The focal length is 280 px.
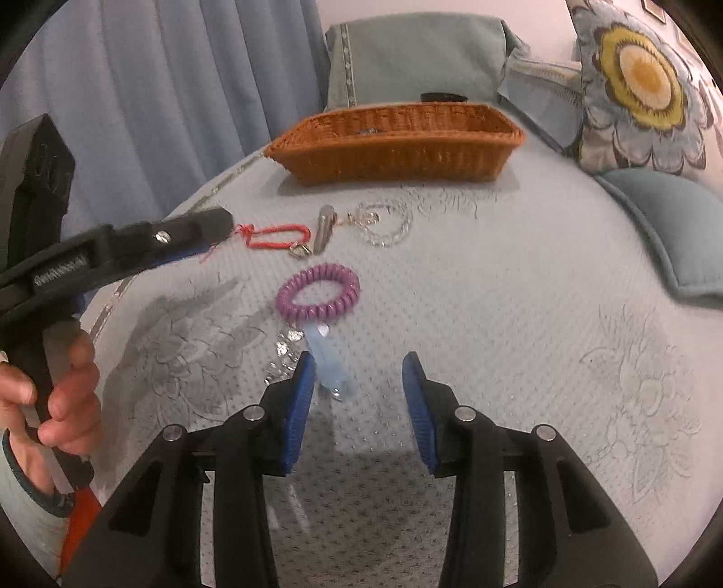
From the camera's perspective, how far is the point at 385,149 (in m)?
0.25

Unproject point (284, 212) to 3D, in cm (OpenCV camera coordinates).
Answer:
(-8.2, -8.8, 28.6)

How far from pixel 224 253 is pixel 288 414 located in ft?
0.72

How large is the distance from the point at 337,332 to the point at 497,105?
3.694 ft

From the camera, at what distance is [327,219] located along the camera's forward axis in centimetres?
24.0

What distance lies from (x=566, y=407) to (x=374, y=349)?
115mm

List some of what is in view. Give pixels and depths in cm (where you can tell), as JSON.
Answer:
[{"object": "light blue clip", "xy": [332, 362], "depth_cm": 15.2}, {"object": "silver clip", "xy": [324, 228], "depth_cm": 23.5}, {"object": "orange wicker basket", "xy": [398, 154], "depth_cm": 25.7}, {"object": "red cord bracelet", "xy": [275, 237]}, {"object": "purple coil hair tie", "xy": [319, 294]}, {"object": "clear bead bracelet", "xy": [389, 221]}]

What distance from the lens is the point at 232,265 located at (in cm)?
23.6

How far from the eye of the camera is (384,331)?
161 mm

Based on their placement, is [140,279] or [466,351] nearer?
[466,351]

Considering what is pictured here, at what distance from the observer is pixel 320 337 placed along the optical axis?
0.543 feet

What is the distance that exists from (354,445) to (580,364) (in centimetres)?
13.7

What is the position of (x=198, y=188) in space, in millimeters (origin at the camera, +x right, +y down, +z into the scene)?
(-417, -272, 593)

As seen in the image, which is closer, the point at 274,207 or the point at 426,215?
the point at 426,215

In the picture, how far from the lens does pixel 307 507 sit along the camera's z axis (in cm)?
10.1

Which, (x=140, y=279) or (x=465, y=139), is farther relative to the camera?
(x=140, y=279)

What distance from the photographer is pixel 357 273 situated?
0.20 m

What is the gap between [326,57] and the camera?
97.0 cm
